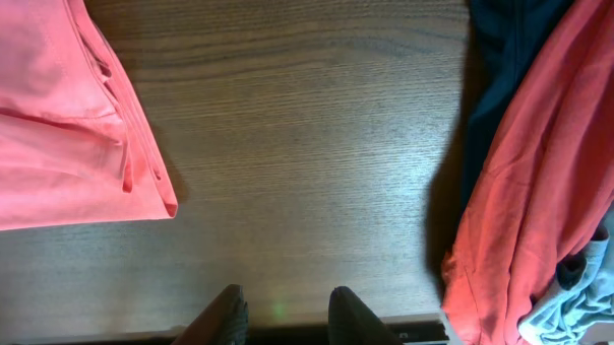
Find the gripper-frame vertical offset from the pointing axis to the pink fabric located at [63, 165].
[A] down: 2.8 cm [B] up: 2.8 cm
A
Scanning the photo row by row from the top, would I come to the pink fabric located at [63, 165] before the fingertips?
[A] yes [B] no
A
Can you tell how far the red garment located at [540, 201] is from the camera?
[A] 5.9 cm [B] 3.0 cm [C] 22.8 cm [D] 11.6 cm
C
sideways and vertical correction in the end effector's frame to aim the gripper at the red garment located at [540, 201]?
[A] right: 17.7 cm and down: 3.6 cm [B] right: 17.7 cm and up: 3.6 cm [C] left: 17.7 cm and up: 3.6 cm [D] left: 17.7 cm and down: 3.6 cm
A
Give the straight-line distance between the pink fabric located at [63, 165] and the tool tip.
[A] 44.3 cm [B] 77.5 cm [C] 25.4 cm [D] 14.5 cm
C
